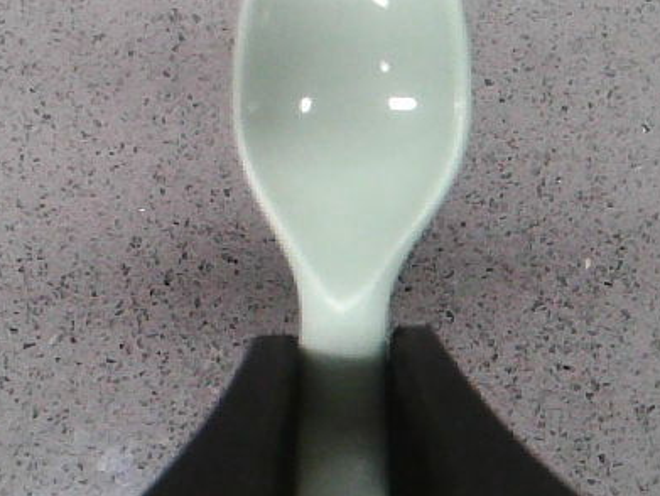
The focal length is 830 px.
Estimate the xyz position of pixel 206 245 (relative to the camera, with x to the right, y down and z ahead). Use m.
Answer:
(-0.047, -0.001, 0.321)

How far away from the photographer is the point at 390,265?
118 mm

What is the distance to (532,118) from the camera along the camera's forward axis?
33.6cm

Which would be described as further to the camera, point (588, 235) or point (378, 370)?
point (588, 235)

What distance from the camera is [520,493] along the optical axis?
0.080m

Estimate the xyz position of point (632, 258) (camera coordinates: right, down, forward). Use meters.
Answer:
(0.119, 0.004, 0.331)

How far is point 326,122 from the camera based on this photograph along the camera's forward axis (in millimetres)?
121

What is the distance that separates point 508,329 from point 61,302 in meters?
0.169

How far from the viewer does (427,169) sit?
12.3 cm

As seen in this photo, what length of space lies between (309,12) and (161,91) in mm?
220

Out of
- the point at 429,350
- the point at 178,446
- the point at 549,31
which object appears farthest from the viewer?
the point at 549,31

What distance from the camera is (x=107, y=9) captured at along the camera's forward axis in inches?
13.07

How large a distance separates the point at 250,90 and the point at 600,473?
251 mm

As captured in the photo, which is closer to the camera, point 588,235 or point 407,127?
point 407,127

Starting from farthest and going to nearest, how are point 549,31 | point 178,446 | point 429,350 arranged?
point 549,31 > point 178,446 > point 429,350

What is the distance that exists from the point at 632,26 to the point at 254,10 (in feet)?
0.868

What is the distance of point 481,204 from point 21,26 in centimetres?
19.6

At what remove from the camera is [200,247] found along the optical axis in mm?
321

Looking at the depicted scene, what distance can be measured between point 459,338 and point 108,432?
13.4 cm

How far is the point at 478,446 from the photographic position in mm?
88

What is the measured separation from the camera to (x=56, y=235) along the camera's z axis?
1.047 ft

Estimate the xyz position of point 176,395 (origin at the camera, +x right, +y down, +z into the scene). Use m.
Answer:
(-0.056, 0.054, 0.314)

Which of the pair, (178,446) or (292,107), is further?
(178,446)
